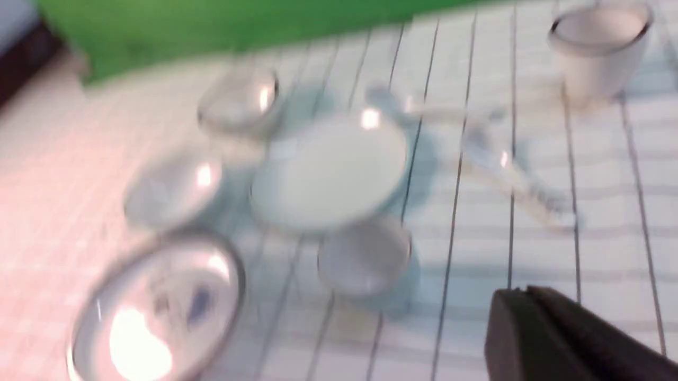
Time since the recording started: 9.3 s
Depth of the surface at (491, 94) from the viewer (centimeters)? Just the number. -> 50.8
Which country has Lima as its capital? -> Lima is the capital of Peru.
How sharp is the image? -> The image is quite blurry, with soft edges throughout.
What's the range from the camera to the surface at (562, 152) (centimeters)? Just the number. -> 43.1
Which is further into the scene, the surface at (558, 150) or the surface at (66, 307)? -> surface at (66, 307)
What's the depth of the cup seen at (365, 257) in this frame (centimeters)? Just the number. -> 39.6
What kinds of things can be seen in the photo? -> Cups or bowls, plates, spoon-like utensils, a checked cloth
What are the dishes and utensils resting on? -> A checked or grid-patterned surface
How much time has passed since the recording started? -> 9.3 s
